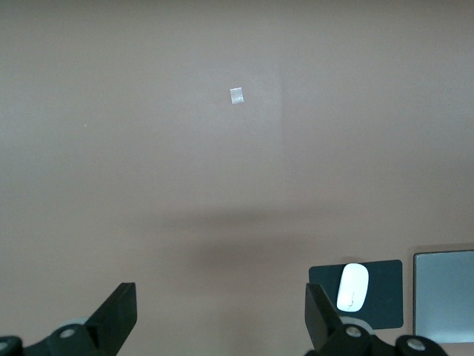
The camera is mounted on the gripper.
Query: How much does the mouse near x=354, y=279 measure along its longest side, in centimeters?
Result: 11.4 cm
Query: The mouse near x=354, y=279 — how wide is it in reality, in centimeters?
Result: 6.0 cm
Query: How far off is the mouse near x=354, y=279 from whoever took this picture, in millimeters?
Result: 621 mm
